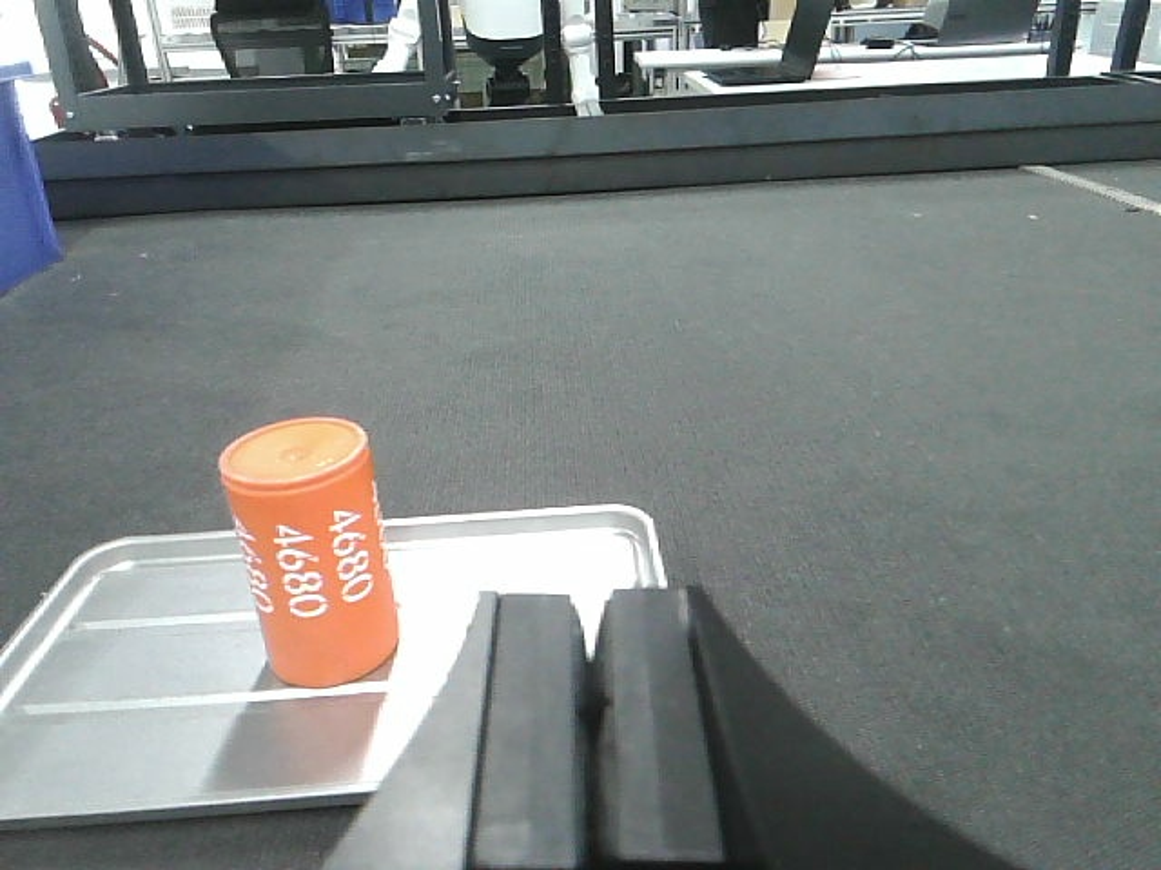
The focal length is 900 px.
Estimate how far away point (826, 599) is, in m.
0.34
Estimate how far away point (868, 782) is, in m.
0.08
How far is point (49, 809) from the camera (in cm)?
25.6
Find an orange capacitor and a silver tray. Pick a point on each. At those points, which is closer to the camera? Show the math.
Orange capacitor: pixel (311, 553), depth ≈ 28.2 cm
Silver tray: pixel (526, 542), depth ≈ 37.6 cm
Comparison: 28.2 < 37.6
Closer: orange capacitor
